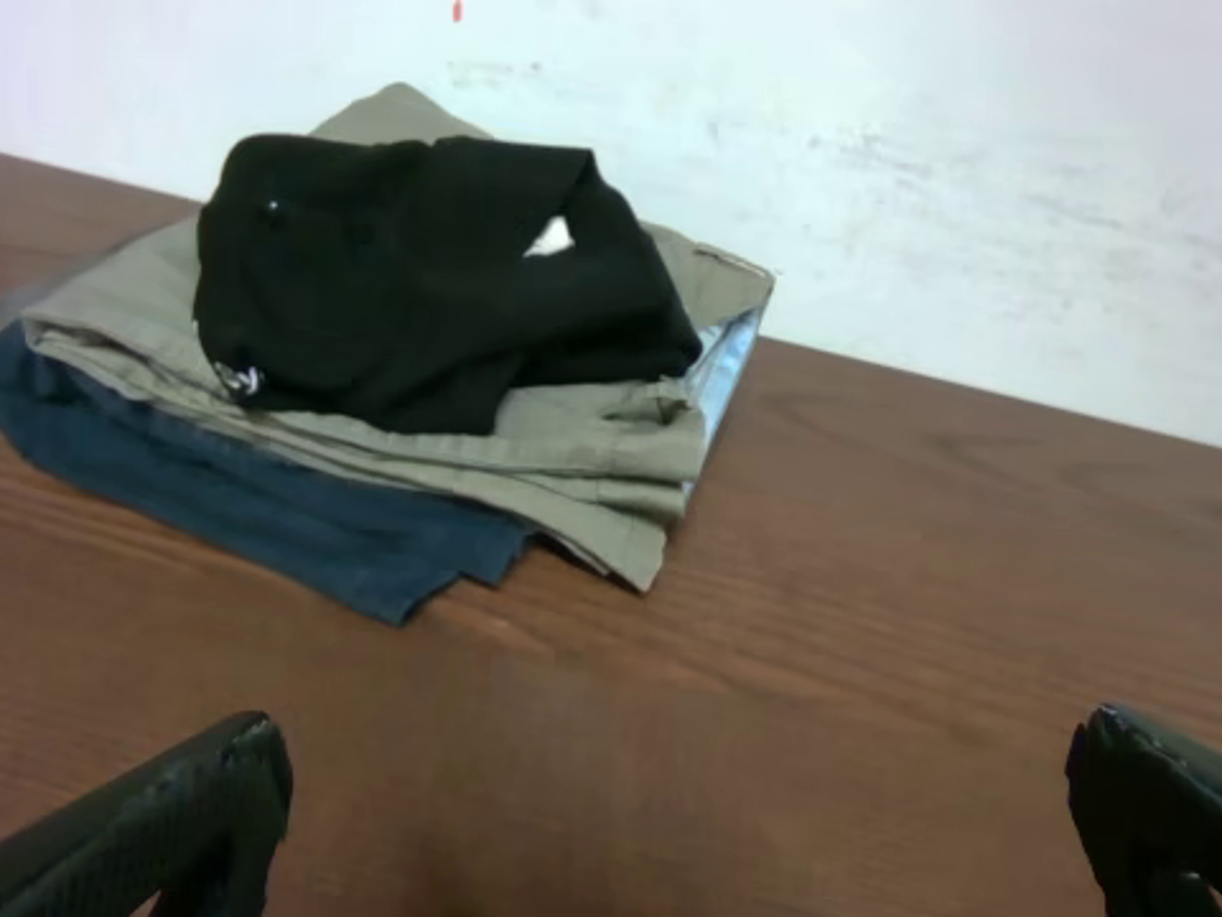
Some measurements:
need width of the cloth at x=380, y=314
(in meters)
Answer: 0.20 meters
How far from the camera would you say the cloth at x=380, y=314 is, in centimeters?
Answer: 33 centimeters
